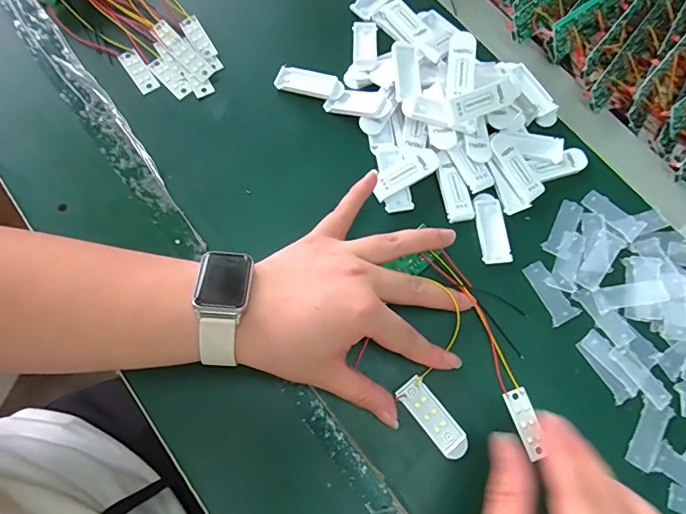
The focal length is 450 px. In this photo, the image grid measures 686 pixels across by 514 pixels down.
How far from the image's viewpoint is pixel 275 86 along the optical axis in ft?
1.266

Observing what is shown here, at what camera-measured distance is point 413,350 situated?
304mm

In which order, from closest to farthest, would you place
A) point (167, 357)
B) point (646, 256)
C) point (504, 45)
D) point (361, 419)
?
point (167, 357)
point (361, 419)
point (646, 256)
point (504, 45)

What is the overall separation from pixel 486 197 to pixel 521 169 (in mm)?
34

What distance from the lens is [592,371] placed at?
1.056 feet

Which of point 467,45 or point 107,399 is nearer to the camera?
point 467,45

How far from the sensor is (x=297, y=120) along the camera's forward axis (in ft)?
1.250

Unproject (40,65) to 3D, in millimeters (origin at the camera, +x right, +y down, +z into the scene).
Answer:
(-259, -164, 388)

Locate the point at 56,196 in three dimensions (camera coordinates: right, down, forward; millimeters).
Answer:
(-221, -47, 350)

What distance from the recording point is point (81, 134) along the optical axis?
36.6 centimetres

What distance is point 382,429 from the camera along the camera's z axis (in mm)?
307

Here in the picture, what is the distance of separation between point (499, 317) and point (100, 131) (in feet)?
1.132

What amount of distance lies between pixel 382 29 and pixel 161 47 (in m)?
0.193

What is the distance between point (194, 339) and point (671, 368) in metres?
0.327

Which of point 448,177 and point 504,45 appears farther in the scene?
point 504,45

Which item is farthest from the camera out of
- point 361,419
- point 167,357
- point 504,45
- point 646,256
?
point 504,45

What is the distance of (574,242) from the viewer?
35.0 cm

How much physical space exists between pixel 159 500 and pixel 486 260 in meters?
0.317

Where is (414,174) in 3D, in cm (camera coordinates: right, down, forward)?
(5.6, -6.4, 35.2)

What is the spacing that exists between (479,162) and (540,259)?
0.288ft

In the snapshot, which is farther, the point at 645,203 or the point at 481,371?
the point at 645,203

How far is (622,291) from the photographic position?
1.096 ft

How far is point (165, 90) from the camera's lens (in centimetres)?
38.4
